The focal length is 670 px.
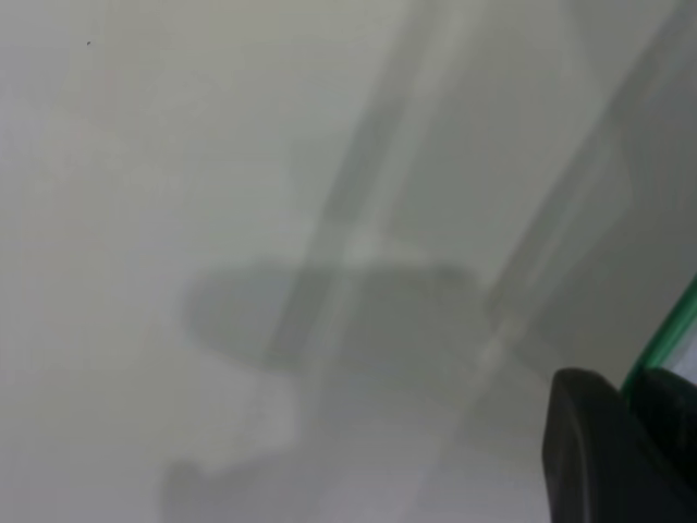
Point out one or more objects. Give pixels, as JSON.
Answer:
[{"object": "green zipper", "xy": [664, 338]}]

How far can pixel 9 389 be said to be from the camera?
194 millimetres

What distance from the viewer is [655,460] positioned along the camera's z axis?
0.10 metres

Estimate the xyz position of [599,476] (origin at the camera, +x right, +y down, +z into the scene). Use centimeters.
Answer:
(3.3, 2.8, 9.1)

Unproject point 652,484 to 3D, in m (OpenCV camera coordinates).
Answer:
(0.039, 0.028, 0.089)

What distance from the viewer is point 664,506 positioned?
8.4 cm

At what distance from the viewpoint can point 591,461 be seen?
9.5 centimetres

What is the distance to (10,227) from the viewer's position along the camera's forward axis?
0.18 meters

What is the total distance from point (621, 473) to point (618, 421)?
0.02 meters

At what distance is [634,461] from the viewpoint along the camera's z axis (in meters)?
0.10

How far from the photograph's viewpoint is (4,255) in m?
0.19

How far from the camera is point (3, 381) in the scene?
0.19 meters
